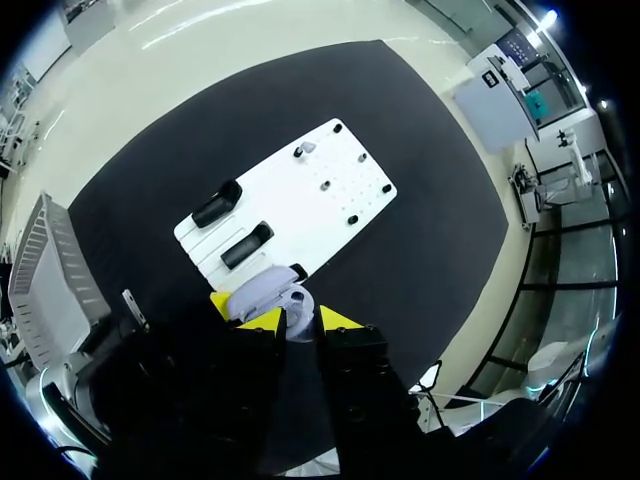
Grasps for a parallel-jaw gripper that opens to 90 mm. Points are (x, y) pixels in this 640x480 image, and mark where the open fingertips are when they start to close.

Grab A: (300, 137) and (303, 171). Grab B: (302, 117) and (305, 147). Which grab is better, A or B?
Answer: A

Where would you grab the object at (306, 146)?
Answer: [[301, 169], [304, 139]]

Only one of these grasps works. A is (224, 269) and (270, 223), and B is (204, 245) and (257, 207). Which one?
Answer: A

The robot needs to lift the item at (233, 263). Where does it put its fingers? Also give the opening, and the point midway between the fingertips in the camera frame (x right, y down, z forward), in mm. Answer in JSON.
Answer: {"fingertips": [[236, 232], [259, 260]], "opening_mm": 43, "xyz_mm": [-72, 16, 246]}

